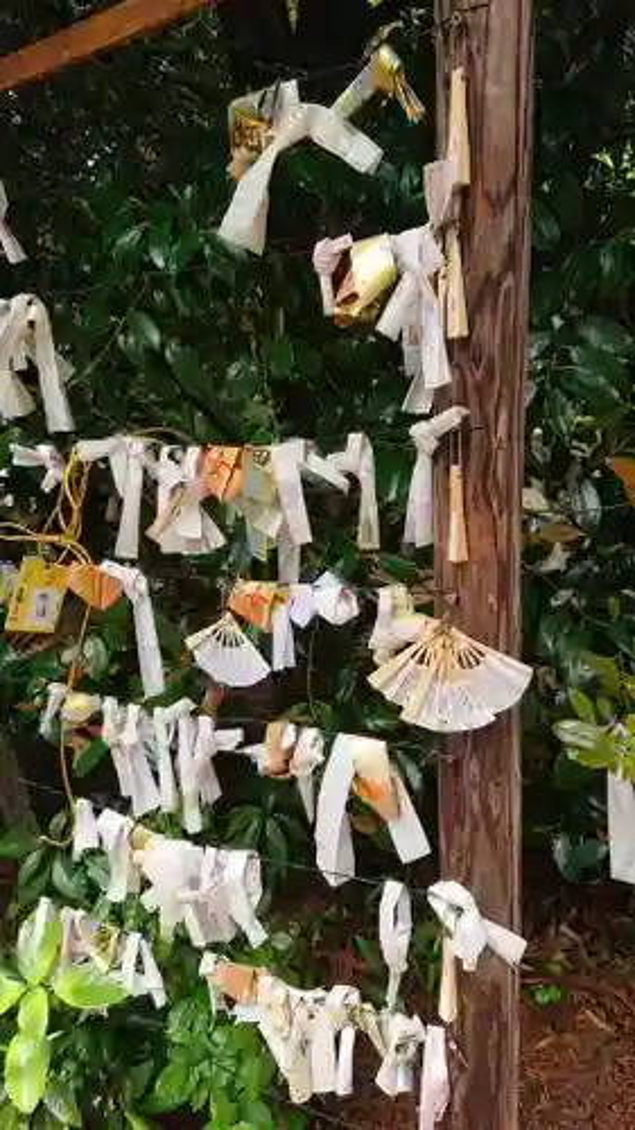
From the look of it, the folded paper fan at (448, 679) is 1.55m from the camera.
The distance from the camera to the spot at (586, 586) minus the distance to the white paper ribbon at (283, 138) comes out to 0.32m.
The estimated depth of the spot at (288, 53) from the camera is 1.87m.
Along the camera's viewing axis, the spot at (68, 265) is 1.95m out.
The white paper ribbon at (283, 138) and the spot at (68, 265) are 0.49m apart.
